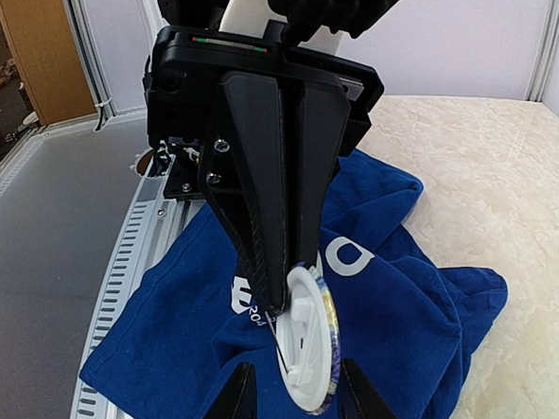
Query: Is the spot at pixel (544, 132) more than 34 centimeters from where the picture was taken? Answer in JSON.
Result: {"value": true}
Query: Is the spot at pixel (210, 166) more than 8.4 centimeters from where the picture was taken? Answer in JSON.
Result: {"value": true}
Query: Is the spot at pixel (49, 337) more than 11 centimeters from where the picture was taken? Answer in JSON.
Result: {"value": true}
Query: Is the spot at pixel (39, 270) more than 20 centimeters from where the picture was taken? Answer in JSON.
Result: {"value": true}
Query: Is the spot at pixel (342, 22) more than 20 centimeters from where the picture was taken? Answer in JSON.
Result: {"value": false}
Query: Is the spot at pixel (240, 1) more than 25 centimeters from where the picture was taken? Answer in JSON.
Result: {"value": false}
